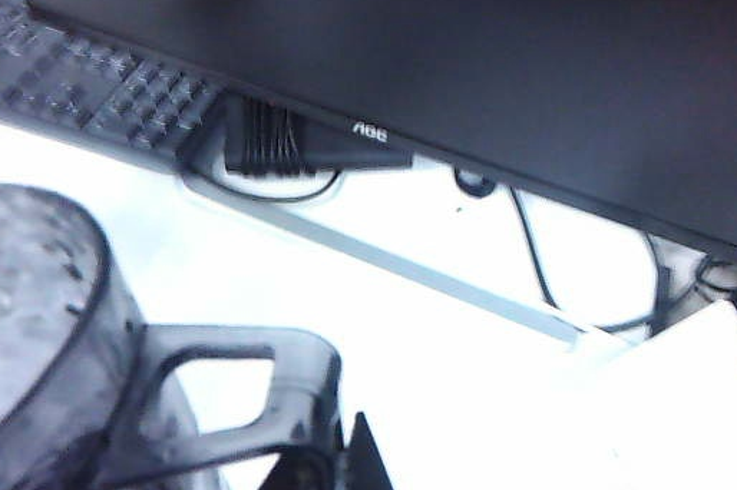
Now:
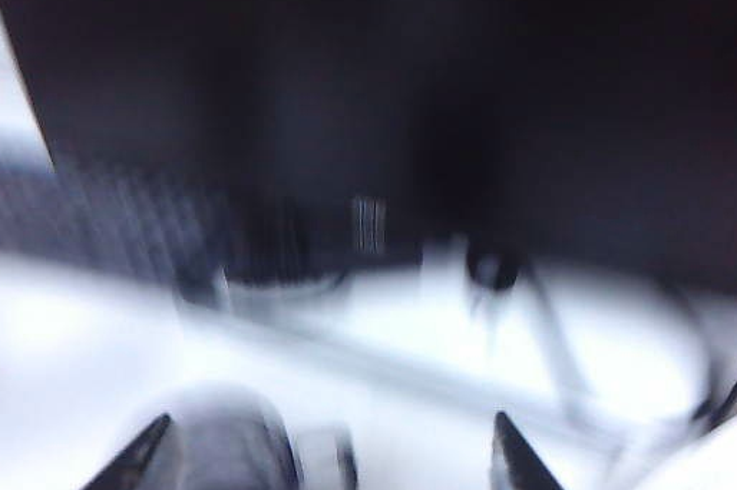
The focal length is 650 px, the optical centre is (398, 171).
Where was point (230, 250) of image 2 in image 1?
[229, 134]
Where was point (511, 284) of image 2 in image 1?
[491, 191]
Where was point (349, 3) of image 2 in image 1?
out of view
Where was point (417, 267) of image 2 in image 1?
[407, 169]
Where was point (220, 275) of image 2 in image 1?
[219, 159]
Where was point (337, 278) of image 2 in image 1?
[331, 176]
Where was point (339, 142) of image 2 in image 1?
[349, 72]
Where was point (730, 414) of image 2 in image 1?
[669, 325]
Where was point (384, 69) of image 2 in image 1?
[405, 17]
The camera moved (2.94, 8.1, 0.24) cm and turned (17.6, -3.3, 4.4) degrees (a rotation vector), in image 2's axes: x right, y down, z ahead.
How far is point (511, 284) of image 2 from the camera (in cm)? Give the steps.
In image 1: (491, 191)
Lens distortion: small
With the camera's turn undone = (491, 191) rotated by (-17.6, 3.3, -4.4) degrees = (546, 391)
Disparity in y = 391 - 284 = 107 px
Pixels from centre = 391 - 171 = 220 px
Depth = (focal length * move down - pixels from centre * move ahead) / disparity = (650 * 8.1 - 220 * 0.24) / 107 = (5265 - 52.8) / 107 = 5212.2 / 107 = 48.7 cm
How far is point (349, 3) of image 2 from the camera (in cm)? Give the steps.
In image 1: out of view, so can't triangulate
Estimated depth: about 33.7 cm
